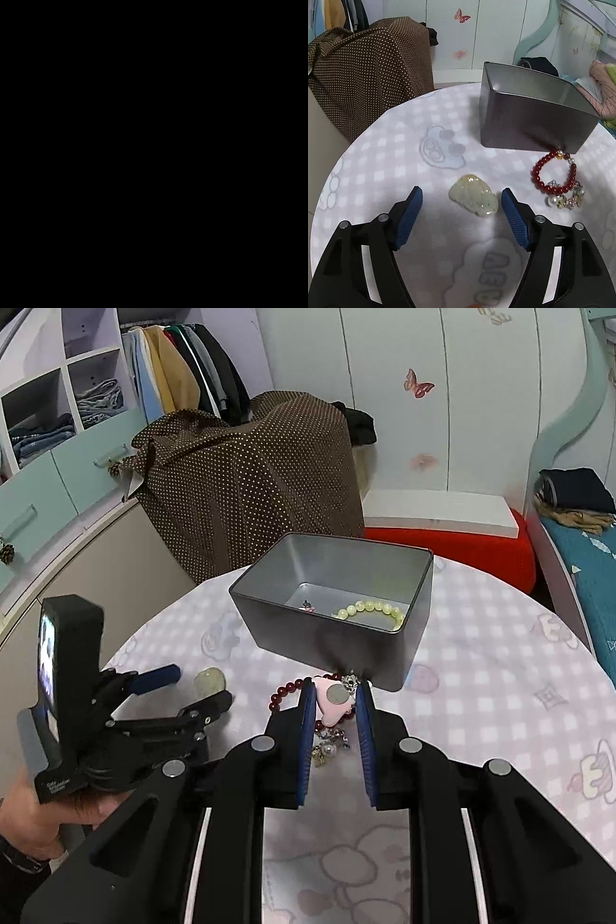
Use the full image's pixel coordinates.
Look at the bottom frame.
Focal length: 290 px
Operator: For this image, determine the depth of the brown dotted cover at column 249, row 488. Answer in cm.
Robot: 59.6
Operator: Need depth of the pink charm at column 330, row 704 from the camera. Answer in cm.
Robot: 12.8
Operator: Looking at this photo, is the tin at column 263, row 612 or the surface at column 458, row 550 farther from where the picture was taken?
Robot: surface at column 458, row 550
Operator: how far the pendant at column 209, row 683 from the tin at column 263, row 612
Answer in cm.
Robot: 8.8
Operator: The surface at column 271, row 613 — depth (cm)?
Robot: 21.6
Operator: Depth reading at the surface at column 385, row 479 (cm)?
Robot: 119.8
